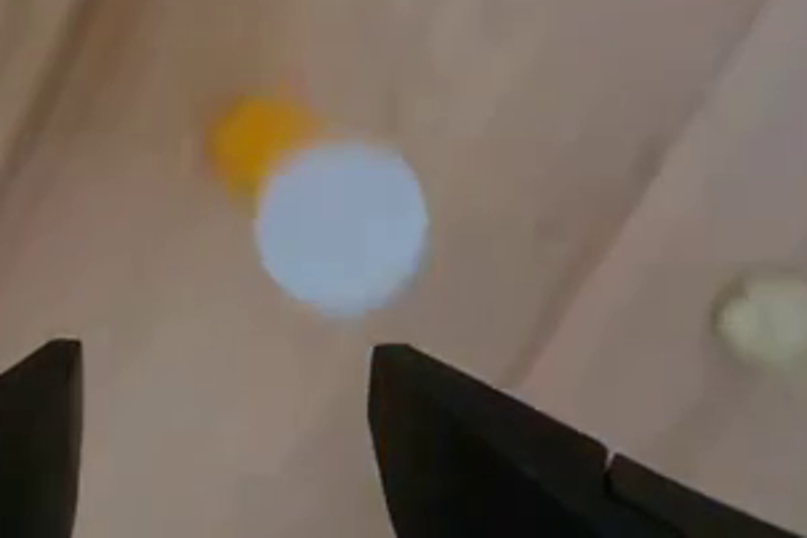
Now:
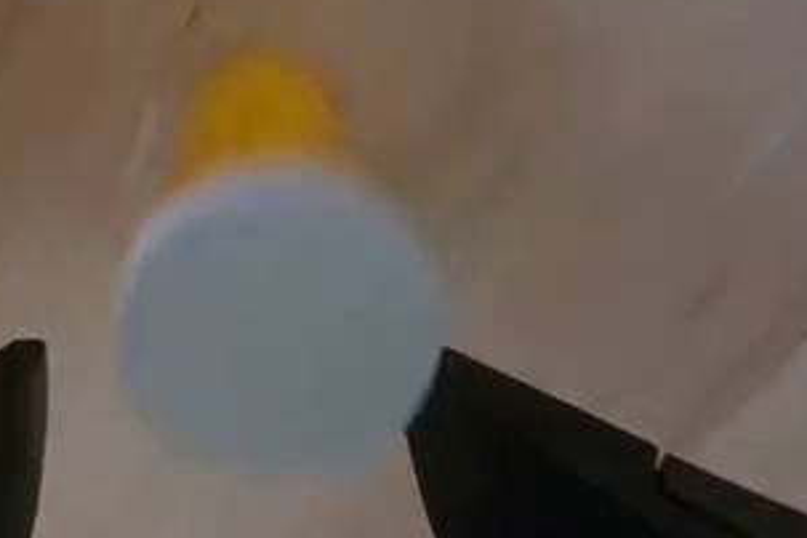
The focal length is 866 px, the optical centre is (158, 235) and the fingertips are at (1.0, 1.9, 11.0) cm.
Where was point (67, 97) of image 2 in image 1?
[131, 138]
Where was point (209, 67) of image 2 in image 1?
[225, 112]
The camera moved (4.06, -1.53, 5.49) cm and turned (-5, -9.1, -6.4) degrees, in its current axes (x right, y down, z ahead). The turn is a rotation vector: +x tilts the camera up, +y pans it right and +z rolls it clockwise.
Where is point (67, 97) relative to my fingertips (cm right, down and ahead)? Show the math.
In image 1: (131, 138)
Lens distortion: small
Corrected for the turn = (131, 138) rotated by (5, 9.1, 6.4) degrees = (285, 65)
Disparity in x = 285 - 67 = 218 px
Pixels from centre = 285 - 158 = 127 px
Depth = (focal length · move right - pixels from centre · move ahead) / disparity = (866 · 4.06 - 127 · 5.49) / 218 = (3515.96 - 697.23) / 218 = 2818.73 / 218 = 12.9 cm
Right of the camera = (x - centre x) · depth / focal length = (67 - 158) · 12.9 / 866 = -1.4 cm
Down from the camera = (y - centre y) · depth / focal length = (97 - 235) · 12.9 / 866 = -2.1 cm
Offset = (right, down, depth) - fingertips = (-1.4, -2.1, 12.9) - (1.0, 1.9, 11.0) = (-2.4, -4.0, 1.9) cm
Would closing now pinch that exact spot? no
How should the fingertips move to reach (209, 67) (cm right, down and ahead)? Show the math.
In image 1: (225, 112)
Lens distortion: small
Corrected for the turn = (225, 112) rotated by (5, 9.1, 6.4) degrees = (387, 46)
Disparity in x = 387 - 209 = 178 px
Pixels from centre = 387 - 158 = 229 px
Depth = (focal length · move right - pixels from centre · move ahead) / disparity = (866 · 4.06 - 229 · 5.49) / 178 = (3515.96 - 1257.21) / 178 = 2258.75 / 178 = 12.7 cm
Right of the camera = (x - centre x) · depth / focal length = (209 - 158) · 12.7 / 866 = 0.7 cm
Down from the camera = (y - centre y) · depth / focal length = (67 - 235) · 12.7 / 866 = -2.5 cm
Offset = (right, down, depth) - fingertips = (0.7, -2.5, 12.7) - (1.0, 1.9, 11.0) = (-0.3, -4.4, 1.7) cm
Would closing now pinch that exact spot? no
